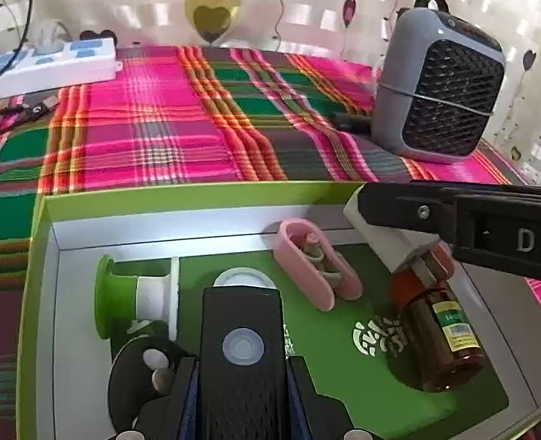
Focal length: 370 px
**Depth reading at the point at (463, 375)? Answer in centimeters.**
I'd say 13.5 cm.

**camera-to-point at (441, 161) minus camera-to-point at (225, 216)? Answer in centimeters.**
Just about 13.7 cm.

**Which is the more faraway one, the point at (47, 157) or the point at (493, 86)?**
The point at (493, 86) is further away.

